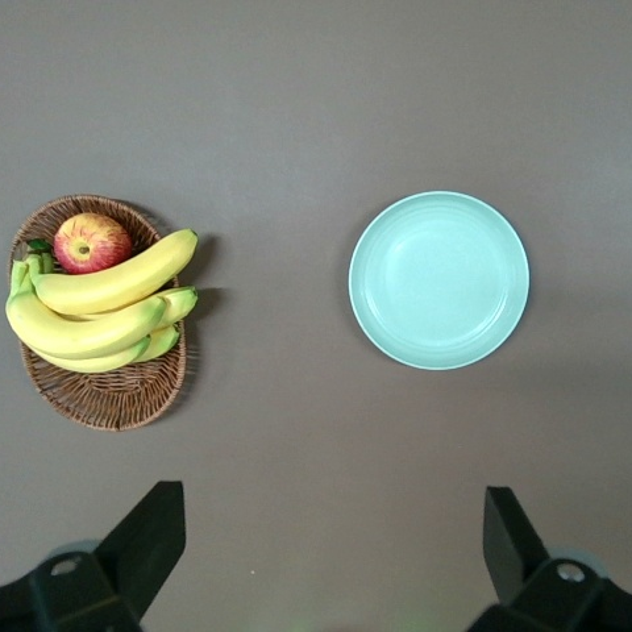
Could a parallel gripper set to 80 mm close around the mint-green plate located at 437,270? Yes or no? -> no
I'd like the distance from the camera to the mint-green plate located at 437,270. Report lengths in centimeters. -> about 58.4 cm
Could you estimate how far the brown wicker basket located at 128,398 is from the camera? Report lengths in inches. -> about 24.8 in
